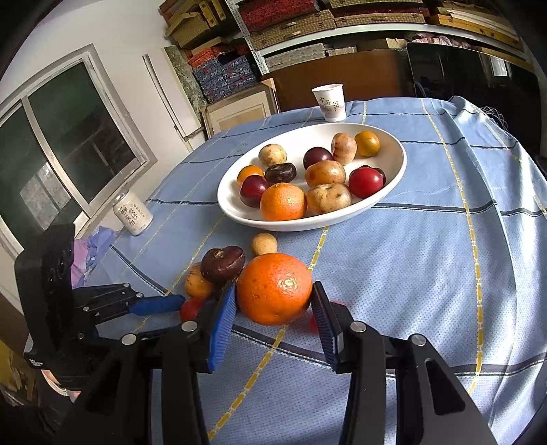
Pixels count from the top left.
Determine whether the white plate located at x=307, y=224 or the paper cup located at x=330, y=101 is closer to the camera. I'd say the white plate.
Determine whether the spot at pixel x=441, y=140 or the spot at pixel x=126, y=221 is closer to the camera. I'd say the spot at pixel x=441, y=140.
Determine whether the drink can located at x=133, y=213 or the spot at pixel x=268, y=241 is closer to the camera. I'd say the spot at pixel x=268, y=241.
